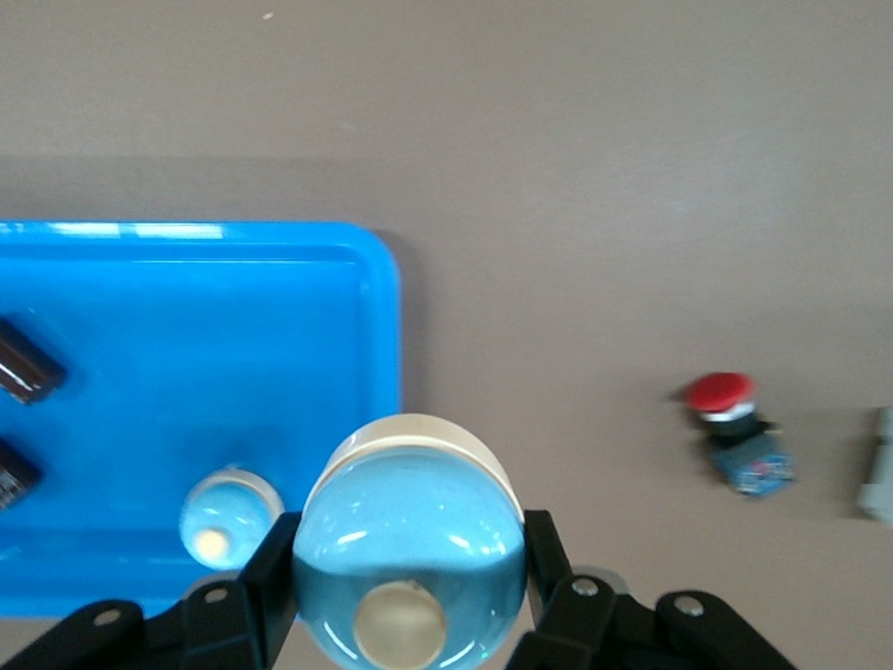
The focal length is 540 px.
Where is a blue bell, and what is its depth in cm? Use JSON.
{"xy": [408, 556], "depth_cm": 11.6}
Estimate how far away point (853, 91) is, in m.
0.334
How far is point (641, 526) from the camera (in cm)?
38.1
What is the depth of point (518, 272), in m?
0.354
